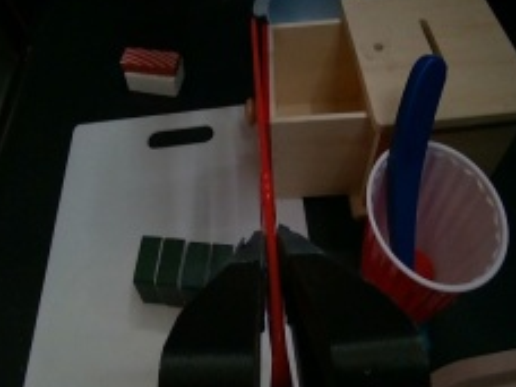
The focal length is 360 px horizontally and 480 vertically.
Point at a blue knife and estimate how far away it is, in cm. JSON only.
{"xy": [422, 96], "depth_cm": 23.9}
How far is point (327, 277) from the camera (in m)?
0.098
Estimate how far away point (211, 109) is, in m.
0.462
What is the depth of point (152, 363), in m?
0.318
